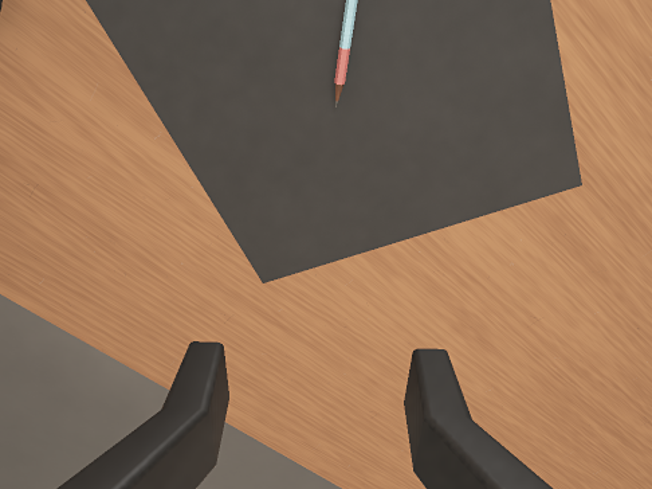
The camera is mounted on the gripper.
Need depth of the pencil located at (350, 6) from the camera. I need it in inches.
14.3 inches.
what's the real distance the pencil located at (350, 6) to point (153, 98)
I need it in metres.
0.168 metres.
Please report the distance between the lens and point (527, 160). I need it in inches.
17.1 inches.
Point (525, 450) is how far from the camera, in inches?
26.1 inches.
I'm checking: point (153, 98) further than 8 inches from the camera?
Yes.
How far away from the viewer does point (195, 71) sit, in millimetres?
402 millimetres.
